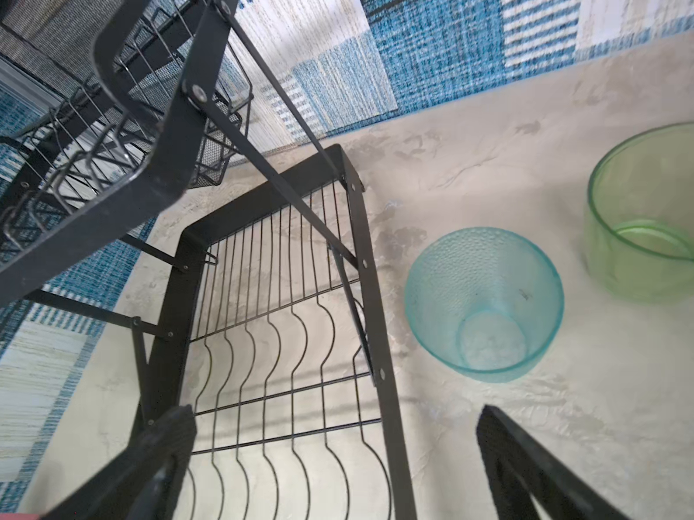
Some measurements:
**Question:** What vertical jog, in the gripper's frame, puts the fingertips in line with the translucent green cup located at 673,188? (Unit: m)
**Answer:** It's 0.036 metres up.

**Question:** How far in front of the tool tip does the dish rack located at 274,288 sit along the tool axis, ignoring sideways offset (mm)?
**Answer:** About 268 millimetres along the axis.

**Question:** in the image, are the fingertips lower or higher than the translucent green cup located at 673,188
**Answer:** The fingertips are lower in the image.

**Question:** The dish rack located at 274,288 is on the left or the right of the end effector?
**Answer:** Left.

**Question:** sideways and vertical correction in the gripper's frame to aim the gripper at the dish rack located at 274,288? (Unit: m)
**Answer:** Move the gripper 0.076 metres to the left and 0.119 metres down.

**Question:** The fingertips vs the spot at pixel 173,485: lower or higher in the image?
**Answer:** In the image, the fingertips appear higher than the spot at pixel 173,485.

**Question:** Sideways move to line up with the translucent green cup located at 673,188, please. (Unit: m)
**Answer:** 0.238 metres to the right, roughly.

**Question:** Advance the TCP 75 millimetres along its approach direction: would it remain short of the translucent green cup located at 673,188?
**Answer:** Yes.

